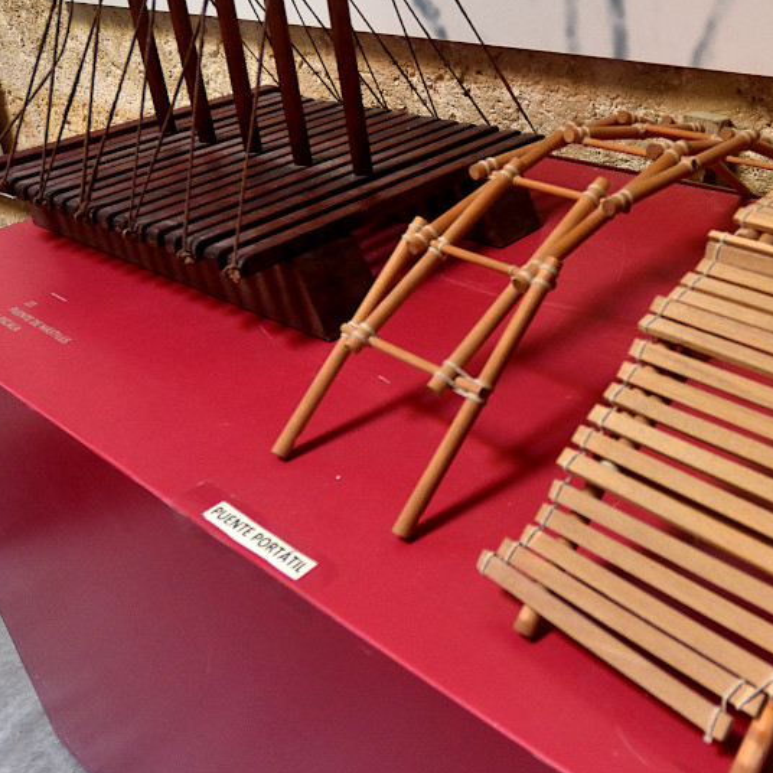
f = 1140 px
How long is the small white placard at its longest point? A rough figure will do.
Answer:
94 mm
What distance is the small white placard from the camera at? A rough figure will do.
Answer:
918 mm
